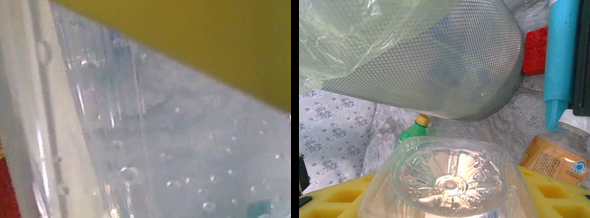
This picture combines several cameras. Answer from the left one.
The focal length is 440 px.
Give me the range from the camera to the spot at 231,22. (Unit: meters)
0.035 m or so.
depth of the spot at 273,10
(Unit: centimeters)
Roughly 3.2 cm from the viewpoint.
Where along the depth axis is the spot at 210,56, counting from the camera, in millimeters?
Its depth is about 37 mm.
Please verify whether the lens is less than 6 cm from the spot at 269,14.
Yes.
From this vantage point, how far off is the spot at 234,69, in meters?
Looks like 0.036 m.
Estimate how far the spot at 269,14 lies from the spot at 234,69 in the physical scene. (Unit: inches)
Just about 0.2 in.
